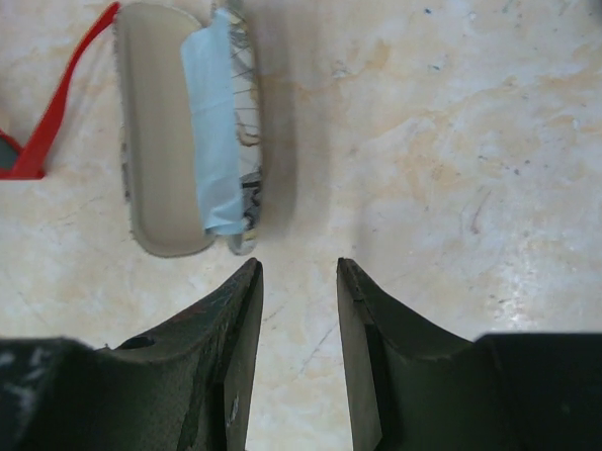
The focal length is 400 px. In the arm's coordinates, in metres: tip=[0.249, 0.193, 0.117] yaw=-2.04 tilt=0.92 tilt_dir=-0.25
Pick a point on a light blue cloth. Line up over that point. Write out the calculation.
Light blue cloth: pixel (206, 47)
Going straight down, the gripper lands at: (350, 245)
Error right in the image: about -0.089 m
Error up in the image: about 0.127 m
Image right, in the arm's axes = (cos(yaw), sin(yaw)) = (cos(-2.04), sin(-2.04)) = (-0.452, -0.892)
Image up, in the arm's axes = (-sin(yaw), cos(yaw)) = (0.892, -0.452)
Move = error right * image right + error up * image up = -0.089 * (-0.452, -0.892) + 0.127 * (0.892, -0.452) = (0.154, 0.022) m
Target = tip + move = (0.249, 0.193) + (0.154, 0.022) = (0.403, 0.215) m
Length of the move = sqrt(0.154^2 + 0.022^2) = 0.156 m
Lined up before moving (within 0.02 m)? 0.156 >= 0.02, so no
